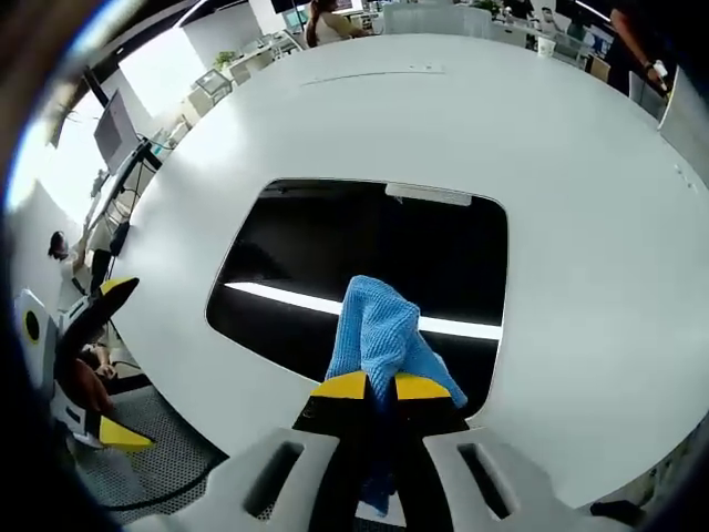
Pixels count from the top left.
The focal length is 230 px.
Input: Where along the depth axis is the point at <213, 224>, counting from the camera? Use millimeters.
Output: about 228 millimeters
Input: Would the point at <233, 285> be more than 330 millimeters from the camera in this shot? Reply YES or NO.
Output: NO
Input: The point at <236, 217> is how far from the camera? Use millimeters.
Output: about 221 millimeters
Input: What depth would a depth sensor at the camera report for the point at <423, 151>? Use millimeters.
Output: about 206 millimeters
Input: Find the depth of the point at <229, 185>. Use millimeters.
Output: about 254 millimeters
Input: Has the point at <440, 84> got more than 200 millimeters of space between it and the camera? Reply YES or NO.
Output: YES
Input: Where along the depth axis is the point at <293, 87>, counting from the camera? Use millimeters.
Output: about 391 millimeters
